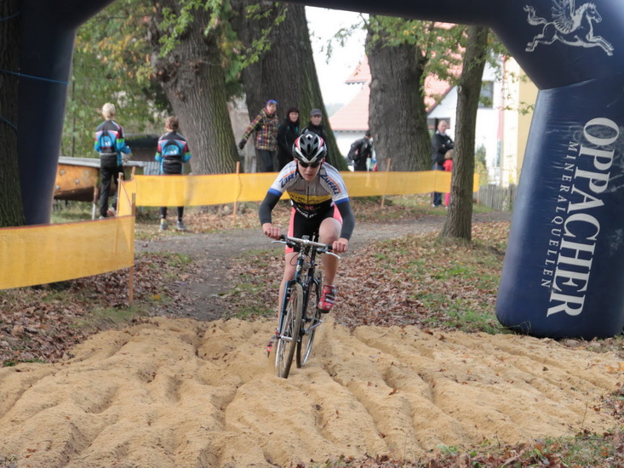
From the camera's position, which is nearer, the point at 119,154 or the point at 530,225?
the point at 530,225

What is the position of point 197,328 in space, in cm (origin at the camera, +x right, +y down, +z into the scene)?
(-130, 106, 980)

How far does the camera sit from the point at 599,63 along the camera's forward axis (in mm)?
8812

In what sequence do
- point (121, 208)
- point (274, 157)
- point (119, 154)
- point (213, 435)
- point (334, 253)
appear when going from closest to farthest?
point (213, 435) < point (334, 253) < point (121, 208) < point (119, 154) < point (274, 157)

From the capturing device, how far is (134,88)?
33068mm

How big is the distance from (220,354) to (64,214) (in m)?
14.9

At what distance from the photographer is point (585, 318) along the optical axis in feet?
30.1

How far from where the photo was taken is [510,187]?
2564 centimetres

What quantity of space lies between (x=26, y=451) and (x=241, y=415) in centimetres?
150

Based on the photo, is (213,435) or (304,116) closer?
(213,435)

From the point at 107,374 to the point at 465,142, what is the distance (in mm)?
9313

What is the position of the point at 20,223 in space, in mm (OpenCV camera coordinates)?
(-3231, -118, 9604)

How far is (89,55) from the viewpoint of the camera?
33.6m

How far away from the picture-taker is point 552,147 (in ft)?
29.8

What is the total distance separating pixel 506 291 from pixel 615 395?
279 cm

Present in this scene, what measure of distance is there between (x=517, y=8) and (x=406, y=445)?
529cm

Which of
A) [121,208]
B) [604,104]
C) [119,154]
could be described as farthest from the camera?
[119,154]

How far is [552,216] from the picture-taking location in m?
9.10

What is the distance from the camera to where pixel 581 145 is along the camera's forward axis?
895 cm

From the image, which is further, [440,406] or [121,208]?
[121,208]

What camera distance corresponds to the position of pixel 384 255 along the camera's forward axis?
1514 cm

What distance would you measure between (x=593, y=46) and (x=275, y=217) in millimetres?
11618

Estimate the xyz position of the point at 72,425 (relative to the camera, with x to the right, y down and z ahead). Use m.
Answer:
(-1.52, 1.21, 5.50)
